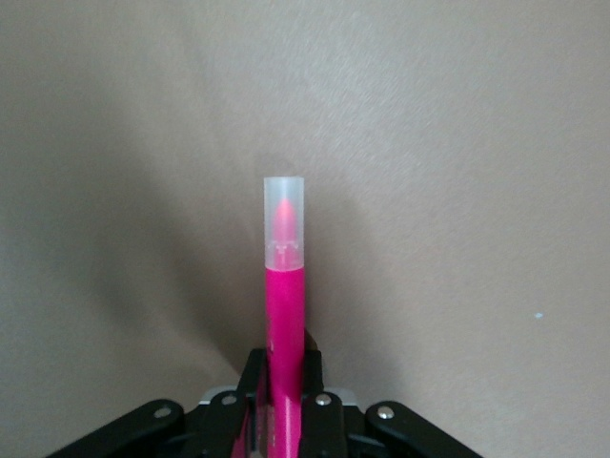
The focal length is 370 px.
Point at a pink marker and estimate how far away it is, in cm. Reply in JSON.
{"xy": [284, 264], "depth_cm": 13.4}
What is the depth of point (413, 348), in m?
0.155
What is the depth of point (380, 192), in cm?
14.7
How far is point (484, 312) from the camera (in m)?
0.152
